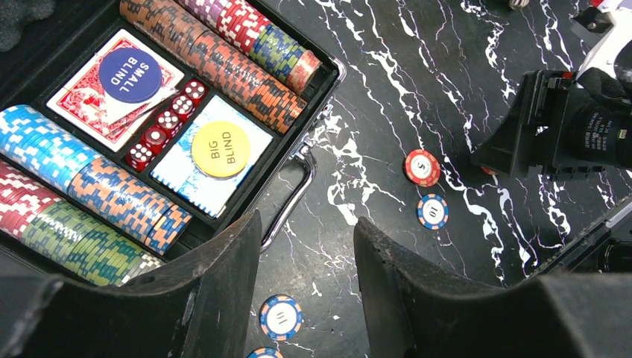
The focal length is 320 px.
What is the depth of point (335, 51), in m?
0.359
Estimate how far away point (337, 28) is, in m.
0.364
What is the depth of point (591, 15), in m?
0.281
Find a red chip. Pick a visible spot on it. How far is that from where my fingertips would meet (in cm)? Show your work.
Where the fingertips would meet: at (305, 220), depth ≈ 14.9 cm
Red chip: at (422, 168), depth ≈ 36.5 cm
Forward = object depth − fingertip depth = 36.5 − 14.9 = 21.6 cm
Right of the fingertips ≈ 12.9 cm
Down from the fingertips ≈ -3.4 cm
Distance = √(forward² + right² + down²) = √(21.6² + 12.9² + (-3.4)²) = 25.4 cm
